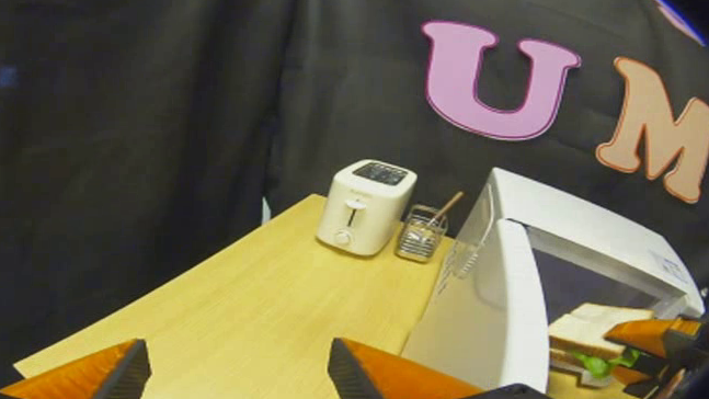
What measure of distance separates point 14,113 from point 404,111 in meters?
0.70

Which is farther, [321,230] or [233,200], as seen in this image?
[233,200]

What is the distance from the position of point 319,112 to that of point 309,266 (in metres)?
0.40

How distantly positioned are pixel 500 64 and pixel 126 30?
675 millimetres

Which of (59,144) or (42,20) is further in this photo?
(59,144)

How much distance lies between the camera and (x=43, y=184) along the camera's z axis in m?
0.36

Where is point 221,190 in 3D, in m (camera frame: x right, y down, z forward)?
(-0.295, -0.025, 0.744)

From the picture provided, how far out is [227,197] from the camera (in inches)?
30.32

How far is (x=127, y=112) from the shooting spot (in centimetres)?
45.9

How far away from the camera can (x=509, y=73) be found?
0.62 m

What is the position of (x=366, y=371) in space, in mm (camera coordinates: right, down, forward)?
(9, 69, 114)

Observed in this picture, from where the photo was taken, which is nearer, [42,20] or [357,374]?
[357,374]

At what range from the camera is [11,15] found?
8.81 inches

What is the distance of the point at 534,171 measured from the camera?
654 millimetres

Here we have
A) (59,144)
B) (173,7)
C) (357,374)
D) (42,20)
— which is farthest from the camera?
(173,7)

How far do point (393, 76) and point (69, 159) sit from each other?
2.089 feet

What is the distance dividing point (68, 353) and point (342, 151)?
0.68m

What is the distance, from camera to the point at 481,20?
600mm

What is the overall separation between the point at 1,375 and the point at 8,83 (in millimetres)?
623

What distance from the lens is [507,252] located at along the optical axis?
0.29 metres

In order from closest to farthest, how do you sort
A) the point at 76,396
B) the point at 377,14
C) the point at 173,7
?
1. the point at 76,396
2. the point at 173,7
3. the point at 377,14

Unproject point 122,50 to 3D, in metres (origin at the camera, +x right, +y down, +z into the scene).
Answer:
(-0.333, -0.274, 0.407)

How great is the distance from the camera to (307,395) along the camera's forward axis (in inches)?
12.90
